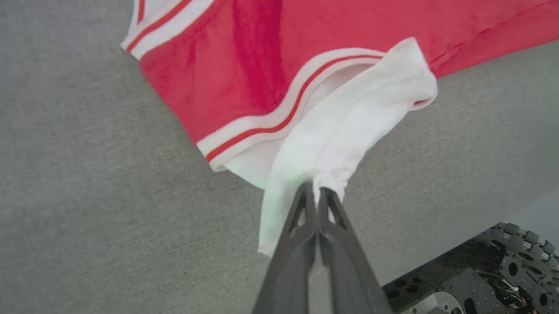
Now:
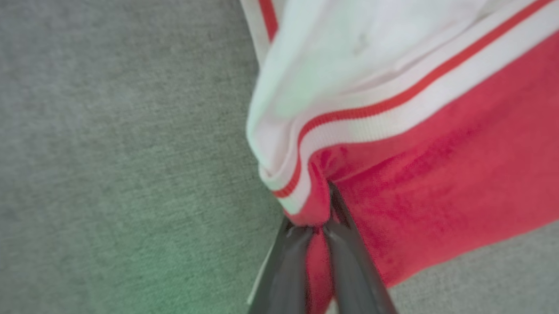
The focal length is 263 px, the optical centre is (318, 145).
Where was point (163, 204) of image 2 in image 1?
[90, 26]
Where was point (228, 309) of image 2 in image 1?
[129, 86]
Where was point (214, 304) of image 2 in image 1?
[120, 82]
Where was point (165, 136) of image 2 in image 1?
out of view
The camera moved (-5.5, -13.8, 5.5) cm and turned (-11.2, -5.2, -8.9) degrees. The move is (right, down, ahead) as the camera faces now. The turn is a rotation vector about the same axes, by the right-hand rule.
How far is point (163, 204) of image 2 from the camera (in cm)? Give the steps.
Match in image 1: (90, 26)
Lens distortion: too large to triangulate
Depth by eye ~ 8.8 cm
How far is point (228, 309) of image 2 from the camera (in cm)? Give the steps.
Match in image 1: (129, 86)
Lens distortion: small
With the camera's turn undone = (129, 86) rotated by (11.2, 5.2, 8.9) degrees = (166, 6)
Disparity in y = 6 - 309 = -303 px
Pixels from centre = 6 - 145 = -139 px
Depth = (focal length * move down - pixels from centre * move ahead) / disparity = (263 * (-13.8) - (-139) * 5.5) / (-303) = (-3629.4 - (-764.5)) / (-303) = -2864.9 / (-303) = 9.5 cm
